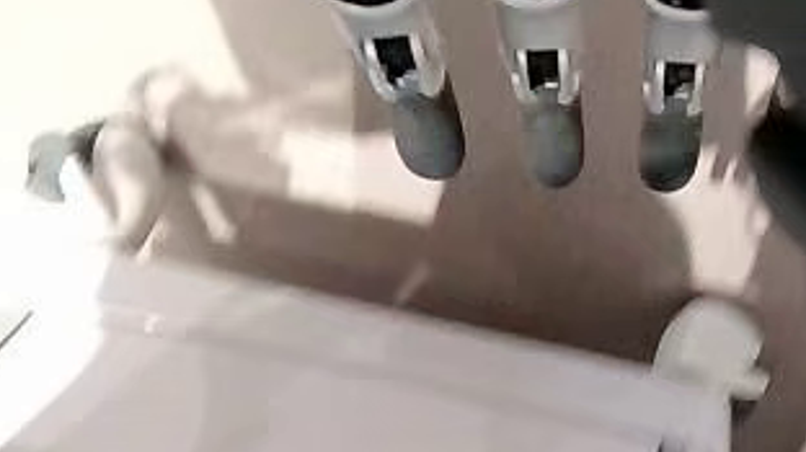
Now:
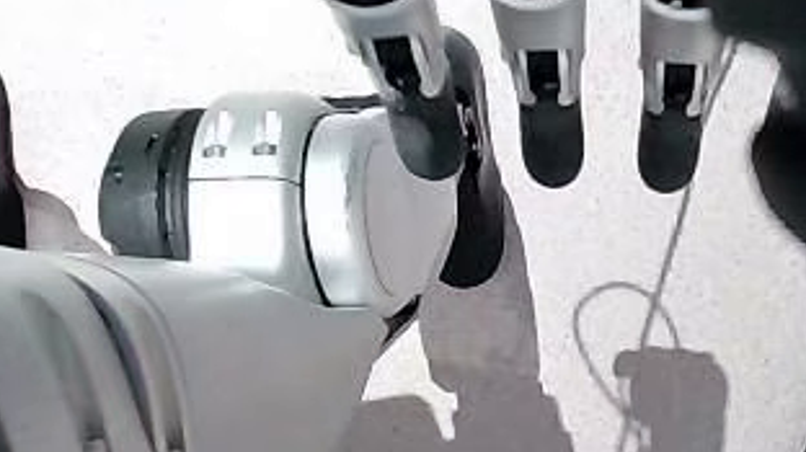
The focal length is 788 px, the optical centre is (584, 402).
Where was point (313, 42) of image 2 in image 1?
out of view
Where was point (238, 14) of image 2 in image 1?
out of view
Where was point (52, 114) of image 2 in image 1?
out of view
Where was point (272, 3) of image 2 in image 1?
out of view
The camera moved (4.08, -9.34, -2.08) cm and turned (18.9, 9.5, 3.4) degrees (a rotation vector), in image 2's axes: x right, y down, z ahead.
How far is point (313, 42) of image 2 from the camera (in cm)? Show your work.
Match in image 1: out of view, so can't triangulate
Depth ≈ 61.8 cm
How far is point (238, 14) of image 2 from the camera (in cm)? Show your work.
Match in image 1: out of view, so can't triangulate
Depth ≈ 60.7 cm
